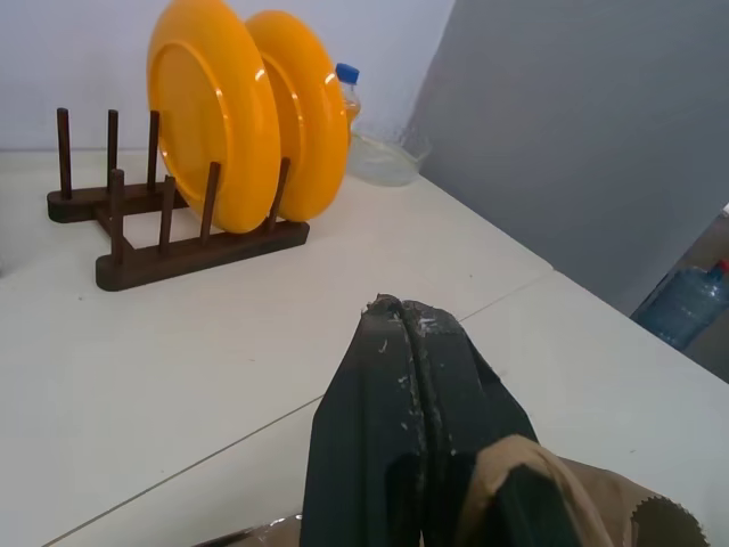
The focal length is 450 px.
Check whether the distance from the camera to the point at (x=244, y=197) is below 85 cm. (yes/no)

Yes

